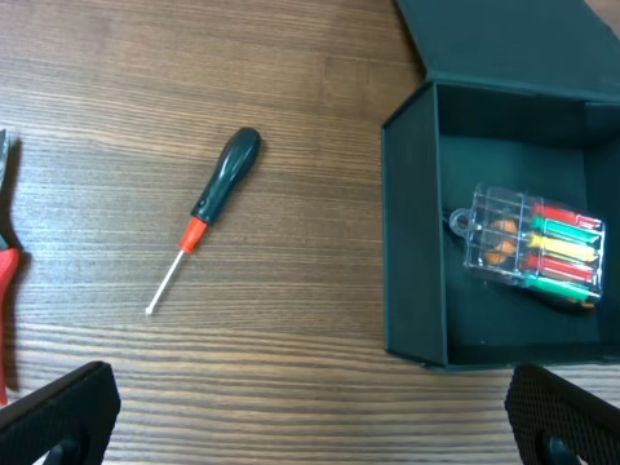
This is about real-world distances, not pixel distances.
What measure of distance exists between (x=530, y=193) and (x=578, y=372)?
15.7 centimetres

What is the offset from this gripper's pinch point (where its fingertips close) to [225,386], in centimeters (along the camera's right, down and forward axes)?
(-5.8, 7.2, 19.3)

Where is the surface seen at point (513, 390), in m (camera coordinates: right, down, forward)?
(0.046, 0.036, 0.093)

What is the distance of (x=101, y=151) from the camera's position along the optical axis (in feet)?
0.959

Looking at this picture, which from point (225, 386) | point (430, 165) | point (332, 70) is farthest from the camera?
point (332, 70)

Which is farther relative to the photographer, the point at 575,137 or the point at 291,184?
the point at 575,137

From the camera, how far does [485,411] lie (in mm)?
325

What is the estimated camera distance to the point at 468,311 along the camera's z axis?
0.332m

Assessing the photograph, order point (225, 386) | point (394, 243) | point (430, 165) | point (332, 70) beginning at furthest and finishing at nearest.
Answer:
point (332, 70) → point (394, 243) → point (225, 386) → point (430, 165)

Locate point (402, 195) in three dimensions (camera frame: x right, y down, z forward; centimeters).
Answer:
(6.6, -2.6, 29.9)

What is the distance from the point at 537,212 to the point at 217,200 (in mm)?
239

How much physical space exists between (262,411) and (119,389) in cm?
9.6

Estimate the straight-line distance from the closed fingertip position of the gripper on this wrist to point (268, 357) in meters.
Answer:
0.211

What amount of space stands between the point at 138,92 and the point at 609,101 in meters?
0.335

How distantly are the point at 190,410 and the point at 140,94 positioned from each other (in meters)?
0.224

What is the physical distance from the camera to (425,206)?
0.869 ft

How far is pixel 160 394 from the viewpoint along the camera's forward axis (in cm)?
27.9

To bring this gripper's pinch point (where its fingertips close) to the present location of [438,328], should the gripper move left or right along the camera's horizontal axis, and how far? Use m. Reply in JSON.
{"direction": "right", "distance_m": 0.075}

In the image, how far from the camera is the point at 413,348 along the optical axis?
273mm

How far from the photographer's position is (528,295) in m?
0.346

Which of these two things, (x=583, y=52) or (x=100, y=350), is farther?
(x=583, y=52)

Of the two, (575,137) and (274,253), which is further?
(575,137)

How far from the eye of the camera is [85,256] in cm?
28.1

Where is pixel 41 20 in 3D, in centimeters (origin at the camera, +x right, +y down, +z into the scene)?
(-19.0, -15.1, 29.7)

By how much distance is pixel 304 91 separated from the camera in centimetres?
33.0

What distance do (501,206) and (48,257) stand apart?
12.61 inches

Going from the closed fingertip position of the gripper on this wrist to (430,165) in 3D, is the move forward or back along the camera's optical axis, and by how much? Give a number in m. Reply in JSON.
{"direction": "forward", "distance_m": 0.165}
